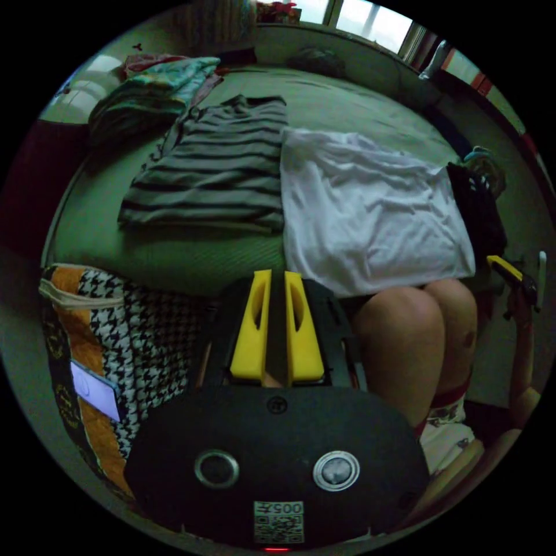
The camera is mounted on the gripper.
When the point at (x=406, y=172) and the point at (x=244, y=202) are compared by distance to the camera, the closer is the point at (x=244, y=202).
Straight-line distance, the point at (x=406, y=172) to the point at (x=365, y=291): 387 mm.
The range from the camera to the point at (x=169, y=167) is 210 mm.
